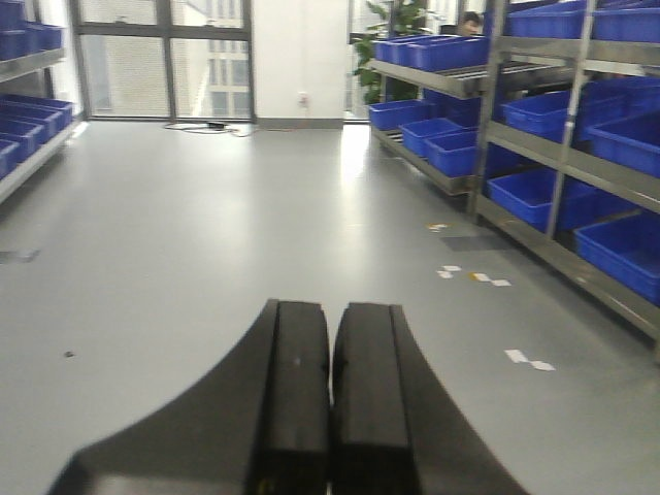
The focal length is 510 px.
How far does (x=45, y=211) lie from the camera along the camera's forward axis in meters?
2.649

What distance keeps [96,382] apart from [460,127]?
2768 millimetres

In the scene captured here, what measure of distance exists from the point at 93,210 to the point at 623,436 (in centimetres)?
251.6

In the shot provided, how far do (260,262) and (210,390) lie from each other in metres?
2.124

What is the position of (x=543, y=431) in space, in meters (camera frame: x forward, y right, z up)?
(1.321, 0.568, -0.538)

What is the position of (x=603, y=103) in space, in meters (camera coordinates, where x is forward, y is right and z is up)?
(2.093, 1.145, 0.500)

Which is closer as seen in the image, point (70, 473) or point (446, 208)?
point (70, 473)

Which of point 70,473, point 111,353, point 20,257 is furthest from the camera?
point 20,257

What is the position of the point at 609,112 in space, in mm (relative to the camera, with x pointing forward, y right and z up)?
(2155, 1205, 475)

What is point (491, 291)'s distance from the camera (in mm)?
2025

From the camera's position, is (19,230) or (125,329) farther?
(19,230)

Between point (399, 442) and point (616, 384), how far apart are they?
1734 millimetres

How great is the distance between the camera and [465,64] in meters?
3.109

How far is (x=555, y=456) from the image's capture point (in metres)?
1.243

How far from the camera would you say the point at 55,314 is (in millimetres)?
1749

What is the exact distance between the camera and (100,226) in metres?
2.494

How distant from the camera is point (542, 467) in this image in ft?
3.969

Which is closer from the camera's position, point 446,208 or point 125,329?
point 125,329

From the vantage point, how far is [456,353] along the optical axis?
1.630m

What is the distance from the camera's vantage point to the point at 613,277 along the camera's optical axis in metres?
1.893

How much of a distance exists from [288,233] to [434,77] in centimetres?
138.4

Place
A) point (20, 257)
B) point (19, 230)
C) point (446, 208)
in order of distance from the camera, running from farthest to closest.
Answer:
point (446, 208)
point (19, 230)
point (20, 257)

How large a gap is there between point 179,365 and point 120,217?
1363mm
